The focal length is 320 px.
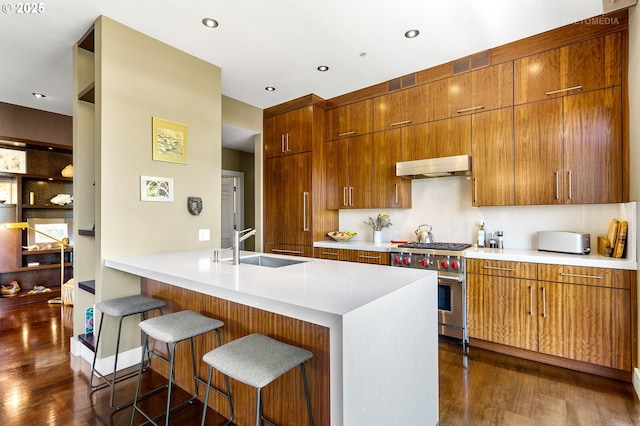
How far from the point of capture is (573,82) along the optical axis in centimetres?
263

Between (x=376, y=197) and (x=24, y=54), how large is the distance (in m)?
3.74

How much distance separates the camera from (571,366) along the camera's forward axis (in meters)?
2.49

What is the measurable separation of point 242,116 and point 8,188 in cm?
347

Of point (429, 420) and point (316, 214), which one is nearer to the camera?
point (429, 420)

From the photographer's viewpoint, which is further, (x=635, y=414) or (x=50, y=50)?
(x=50, y=50)

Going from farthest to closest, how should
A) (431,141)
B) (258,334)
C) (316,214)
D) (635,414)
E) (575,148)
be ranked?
(316,214), (431,141), (575,148), (635,414), (258,334)

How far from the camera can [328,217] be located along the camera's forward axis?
428 centimetres

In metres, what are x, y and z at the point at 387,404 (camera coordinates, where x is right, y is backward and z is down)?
(0.27, -1.28, 0.77)

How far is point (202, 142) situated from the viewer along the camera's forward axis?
3.09 m

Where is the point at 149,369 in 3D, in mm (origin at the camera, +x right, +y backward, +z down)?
(-1347, -2520, 1236)

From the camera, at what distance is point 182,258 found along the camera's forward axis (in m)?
2.33

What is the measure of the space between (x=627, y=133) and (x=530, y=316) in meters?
1.57

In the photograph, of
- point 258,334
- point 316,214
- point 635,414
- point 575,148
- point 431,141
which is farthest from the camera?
point 316,214

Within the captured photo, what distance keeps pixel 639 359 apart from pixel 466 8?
2.72 m

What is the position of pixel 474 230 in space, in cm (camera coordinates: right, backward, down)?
(164, -340, 19)

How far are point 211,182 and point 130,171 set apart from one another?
75cm

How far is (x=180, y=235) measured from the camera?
290cm

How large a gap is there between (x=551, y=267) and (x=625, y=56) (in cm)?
169

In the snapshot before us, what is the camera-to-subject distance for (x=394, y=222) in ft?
13.1

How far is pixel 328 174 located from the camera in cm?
422

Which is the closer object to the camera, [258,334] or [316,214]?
[258,334]

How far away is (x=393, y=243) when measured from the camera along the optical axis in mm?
3770
